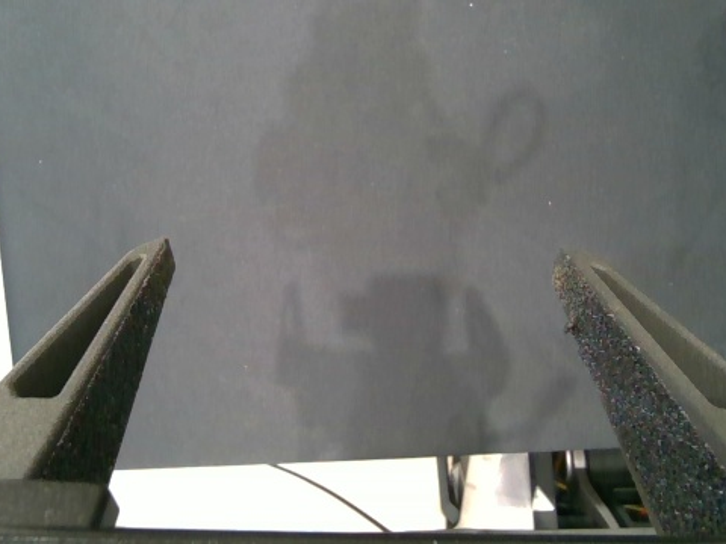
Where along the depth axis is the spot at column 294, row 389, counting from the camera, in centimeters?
29.7 cm.
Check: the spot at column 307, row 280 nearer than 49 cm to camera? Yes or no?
Yes.
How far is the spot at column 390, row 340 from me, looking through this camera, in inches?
11.6 in.
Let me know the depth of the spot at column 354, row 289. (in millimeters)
294 mm.
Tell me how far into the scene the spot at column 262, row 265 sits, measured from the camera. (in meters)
0.296 m.
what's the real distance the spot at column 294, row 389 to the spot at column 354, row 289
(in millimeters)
71 mm.
